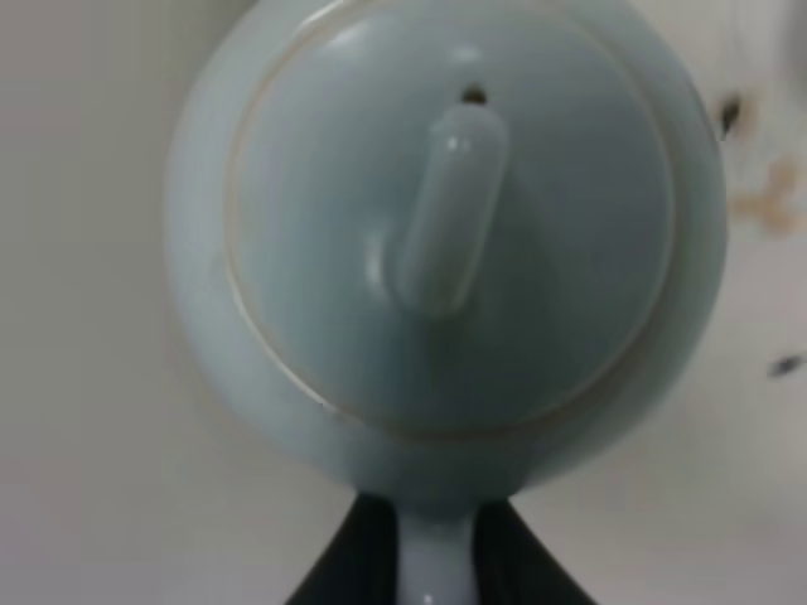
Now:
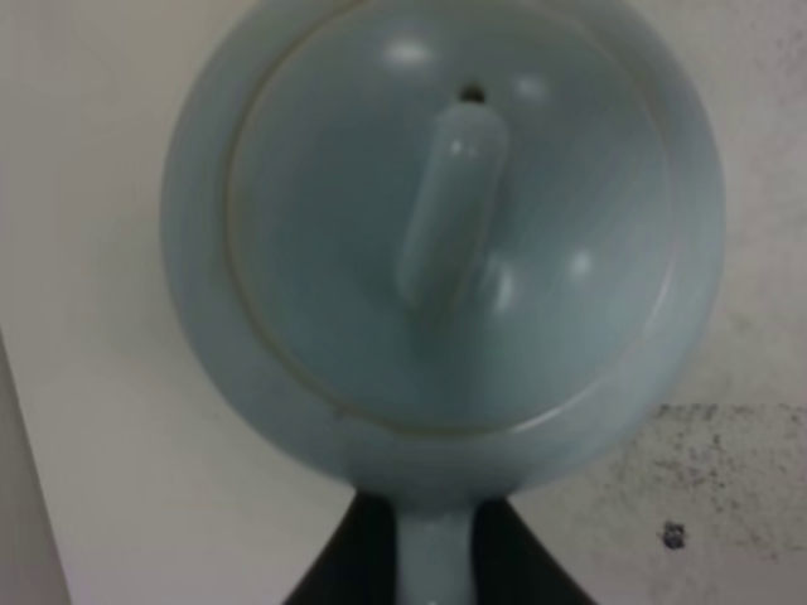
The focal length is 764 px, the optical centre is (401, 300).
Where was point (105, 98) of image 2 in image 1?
[586, 505]
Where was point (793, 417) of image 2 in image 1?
out of view
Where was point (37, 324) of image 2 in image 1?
out of view
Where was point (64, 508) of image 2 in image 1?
out of view
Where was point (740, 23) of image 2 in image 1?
out of view
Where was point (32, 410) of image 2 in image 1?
out of view
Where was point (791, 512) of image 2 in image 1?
out of view
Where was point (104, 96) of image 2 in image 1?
[585, 503]
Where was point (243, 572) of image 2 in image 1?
out of view
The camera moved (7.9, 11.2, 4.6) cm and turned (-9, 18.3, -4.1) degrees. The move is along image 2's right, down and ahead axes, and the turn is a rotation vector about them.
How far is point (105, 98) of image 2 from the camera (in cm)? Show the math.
Same point in image 1: (586, 505)
Lens distortion: small
Without the rotation = (586, 505) rotated by (9, -18.3, 4.1) degrees = (326, 380)
Disparity in y = 380 - 98 = 282 px
Pixels from centre = 380 - 300 = 80 px
Depth = (focal length · move down - pixels from centre · move ahead) / disparity = (764 · 11.2 - 80 · 4.6) / 282 = (8556.8 - 368) / 282 = 8188.8 / 282 = 29.0 cm
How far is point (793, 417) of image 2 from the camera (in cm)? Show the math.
Same point in image 1: out of view, so can't triangulate
Depth ≈ 22.1 cm
